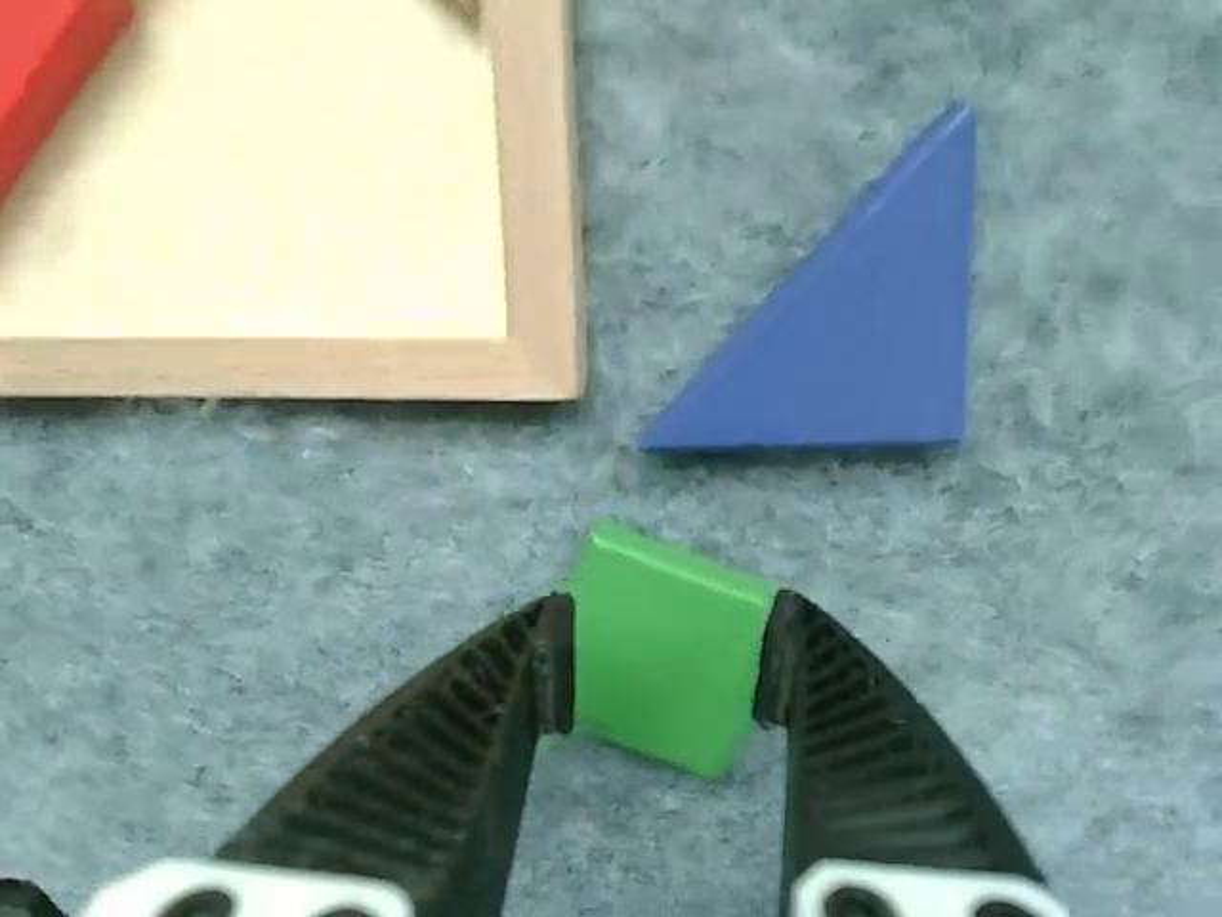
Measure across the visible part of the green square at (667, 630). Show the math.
Actual size ≈ 3.5 cm
Opposite edges: (626, 748), (694, 553)
Size in pixels = √((694 − 626)² + (748 − 553)²) = 207 px
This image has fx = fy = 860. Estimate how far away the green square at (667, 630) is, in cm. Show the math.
Distance = focal length × actual size ÷ size in pixels = 860 × 3.5 ÷ 207 = 14.5 cm
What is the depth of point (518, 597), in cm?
14.4
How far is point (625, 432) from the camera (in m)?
0.14
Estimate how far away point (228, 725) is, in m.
0.16
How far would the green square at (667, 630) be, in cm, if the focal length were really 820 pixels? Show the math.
Distance = focal length × actual size ÷ size in pixels = 820 × 3.5 ÷ 207 = 13.9 cm
